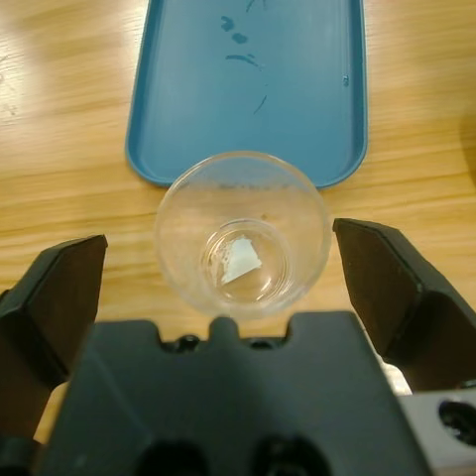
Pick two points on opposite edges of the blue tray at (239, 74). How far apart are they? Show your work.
Actual span ≈ 17.1 cm
Edge pixels: (134, 93), (365, 93)
Apparent span = 365 - 134 = 231 px
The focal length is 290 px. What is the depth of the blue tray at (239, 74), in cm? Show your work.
Distance = focal length · actual span / apparent span = 290 · 17.1 / 231 = 21.5 cm
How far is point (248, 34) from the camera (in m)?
0.237
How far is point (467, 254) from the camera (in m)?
0.184
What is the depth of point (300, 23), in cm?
23.3
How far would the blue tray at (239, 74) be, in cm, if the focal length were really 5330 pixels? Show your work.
Distance = focal length · actual span / apparent span = 5330 · 17.1 / 231 = 394.6 cm
